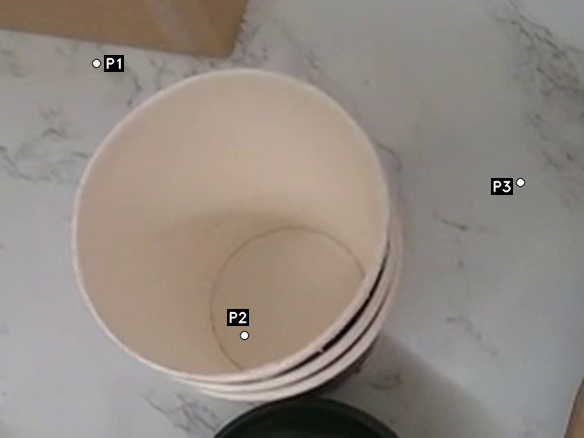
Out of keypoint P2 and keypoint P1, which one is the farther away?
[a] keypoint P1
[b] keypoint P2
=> a
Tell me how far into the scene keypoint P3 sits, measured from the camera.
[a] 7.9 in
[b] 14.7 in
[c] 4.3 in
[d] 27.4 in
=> b
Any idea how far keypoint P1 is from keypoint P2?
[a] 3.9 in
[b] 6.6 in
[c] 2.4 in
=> b
